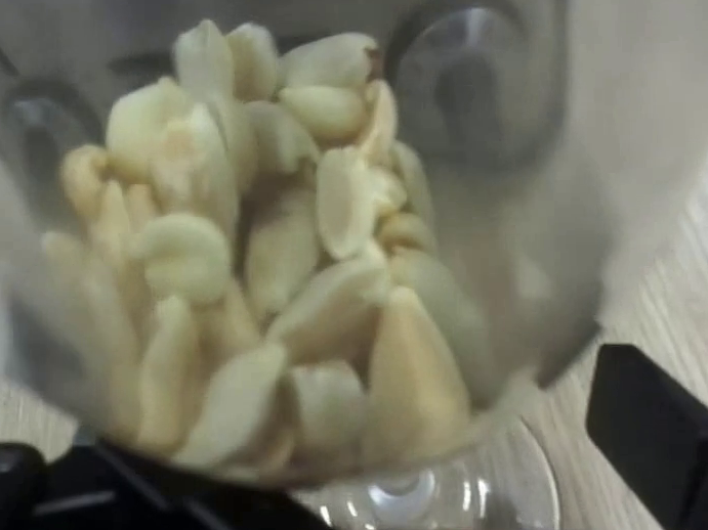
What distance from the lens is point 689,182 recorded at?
24.6cm

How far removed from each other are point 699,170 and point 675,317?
54 mm

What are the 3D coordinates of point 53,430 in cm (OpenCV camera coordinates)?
(-9.5, 5.3, 22.8)

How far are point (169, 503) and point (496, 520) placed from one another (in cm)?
12.0

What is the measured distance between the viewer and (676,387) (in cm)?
14.3

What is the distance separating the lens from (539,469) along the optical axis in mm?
198

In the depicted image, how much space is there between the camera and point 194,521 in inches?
3.50

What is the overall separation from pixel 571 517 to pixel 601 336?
52 millimetres

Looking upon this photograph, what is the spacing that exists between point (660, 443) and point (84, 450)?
0.331 ft

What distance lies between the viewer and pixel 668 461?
14.1 cm

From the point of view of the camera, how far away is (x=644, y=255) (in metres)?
0.234

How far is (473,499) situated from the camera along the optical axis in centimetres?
19.5

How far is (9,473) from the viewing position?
9.9cm

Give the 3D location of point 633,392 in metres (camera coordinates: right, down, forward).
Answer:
(0.053, 0.025, 0.152)
